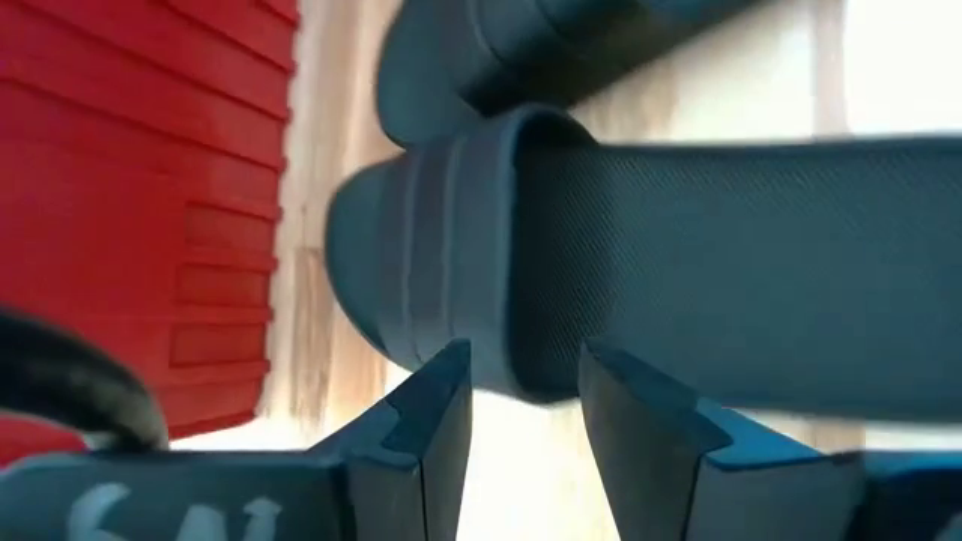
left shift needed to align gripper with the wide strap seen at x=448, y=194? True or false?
True.
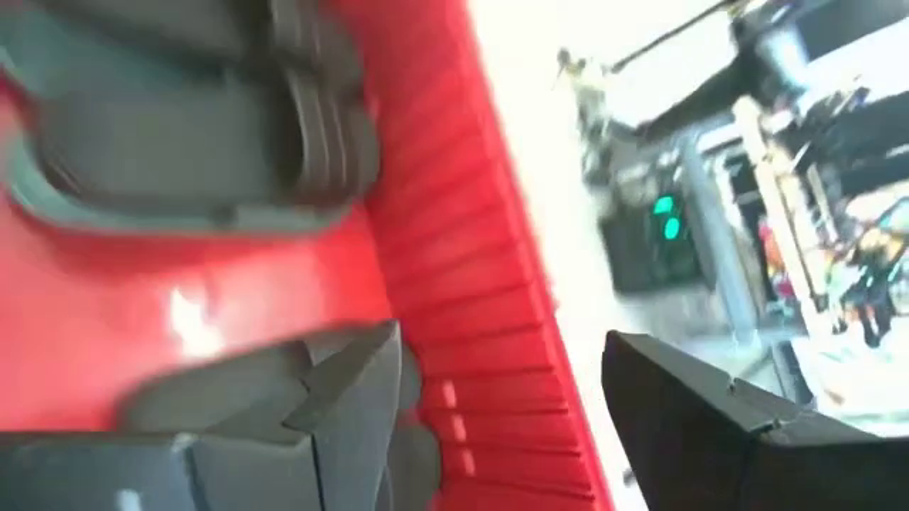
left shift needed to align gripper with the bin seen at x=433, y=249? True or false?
True.
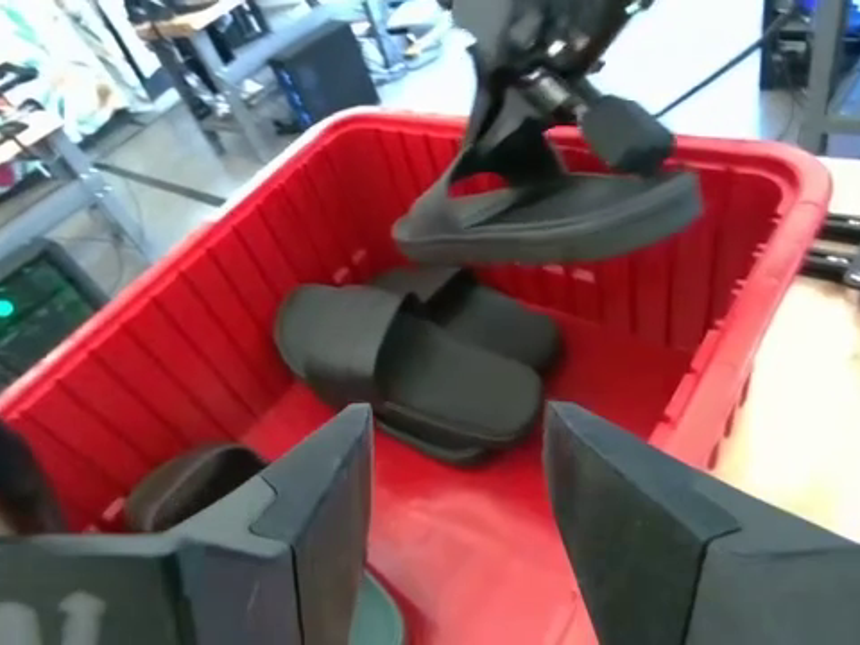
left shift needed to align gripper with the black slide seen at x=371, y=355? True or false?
True.
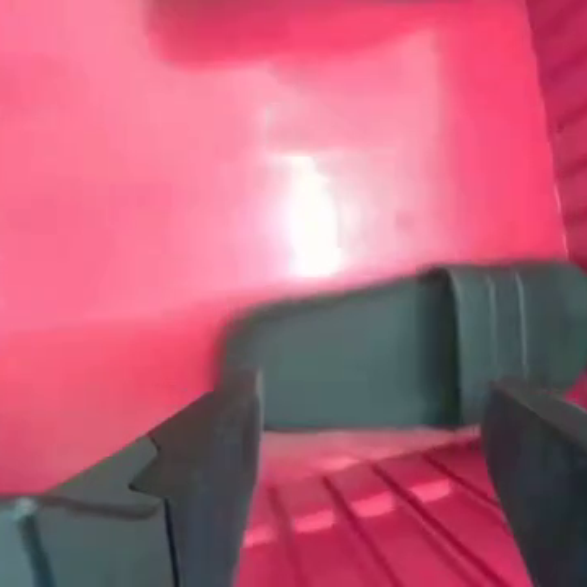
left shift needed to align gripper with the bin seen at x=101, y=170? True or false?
True.
